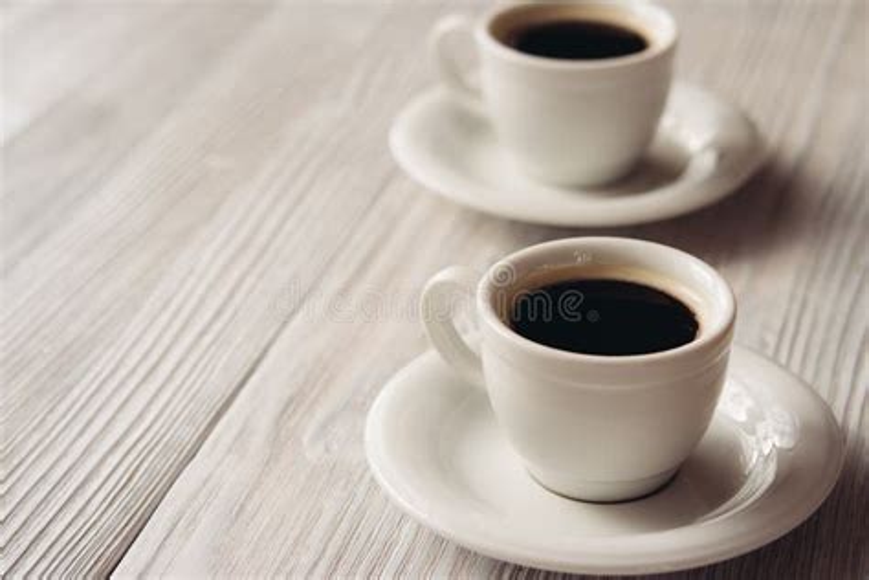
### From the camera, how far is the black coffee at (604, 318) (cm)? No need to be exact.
53cm

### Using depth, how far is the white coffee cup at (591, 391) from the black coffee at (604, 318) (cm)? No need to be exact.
3cm

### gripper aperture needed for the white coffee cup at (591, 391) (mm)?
66mm

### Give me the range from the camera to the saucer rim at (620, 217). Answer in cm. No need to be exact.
66cm

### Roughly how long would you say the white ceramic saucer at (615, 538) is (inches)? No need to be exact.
5in

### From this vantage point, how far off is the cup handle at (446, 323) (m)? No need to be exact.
0.55m

